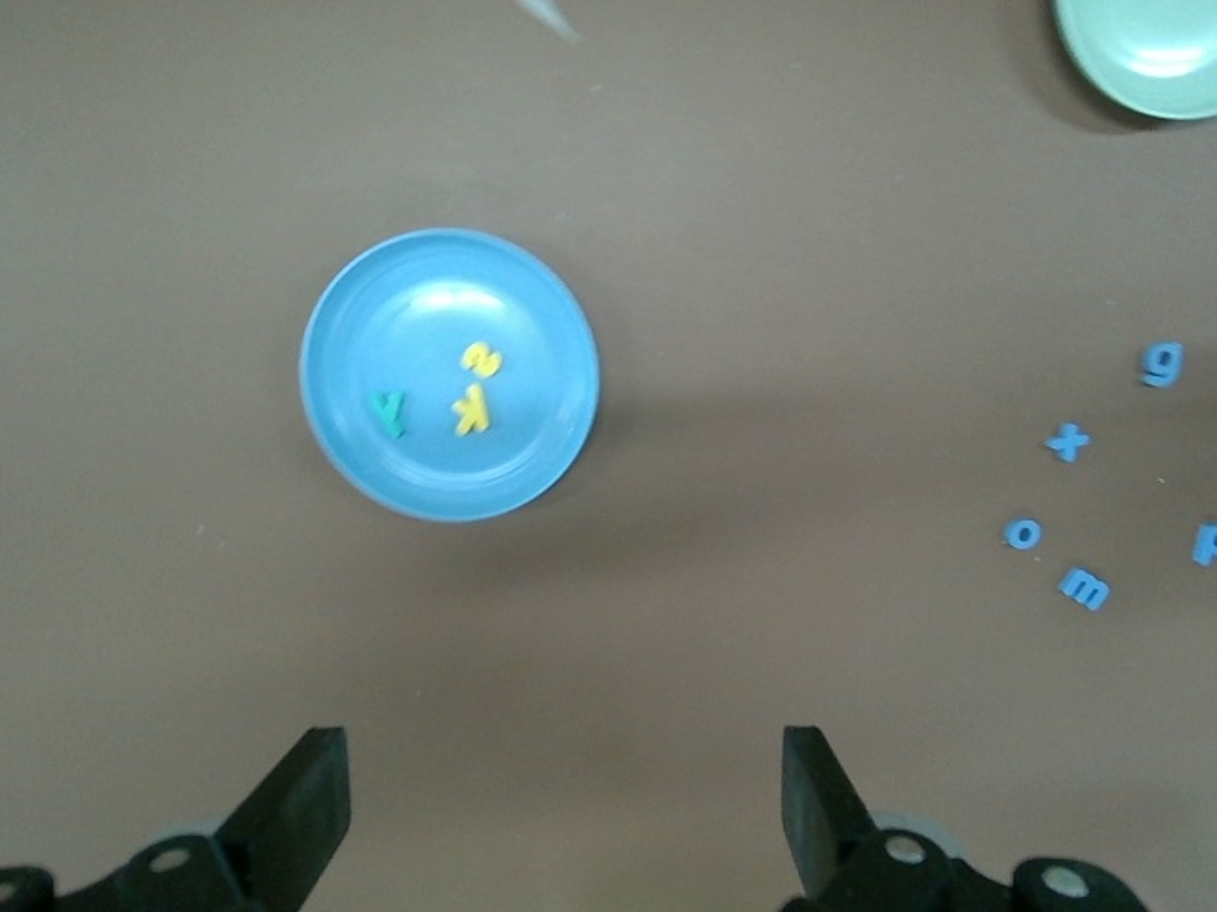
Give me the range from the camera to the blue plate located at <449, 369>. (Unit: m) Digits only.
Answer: 0.514
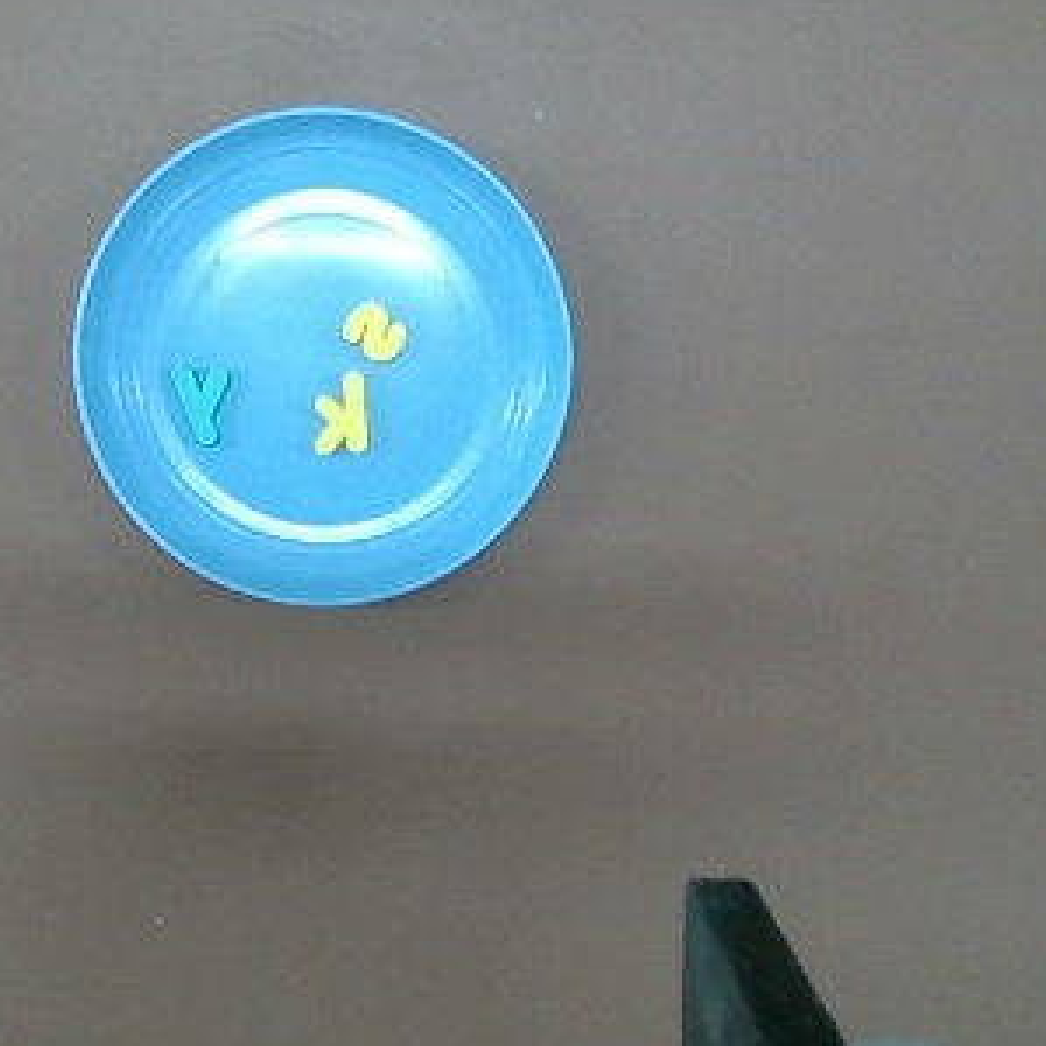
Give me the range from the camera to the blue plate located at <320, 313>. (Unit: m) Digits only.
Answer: 0.553
